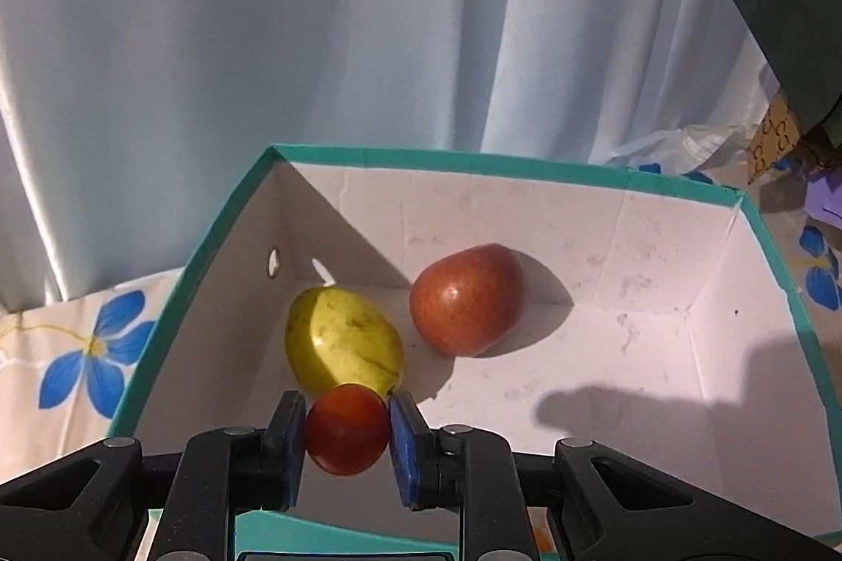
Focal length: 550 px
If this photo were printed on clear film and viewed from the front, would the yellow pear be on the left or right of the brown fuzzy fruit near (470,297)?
Left.
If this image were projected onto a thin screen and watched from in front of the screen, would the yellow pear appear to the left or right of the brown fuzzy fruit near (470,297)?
Left.
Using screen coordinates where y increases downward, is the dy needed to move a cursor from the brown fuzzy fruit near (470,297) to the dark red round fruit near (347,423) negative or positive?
Positive.
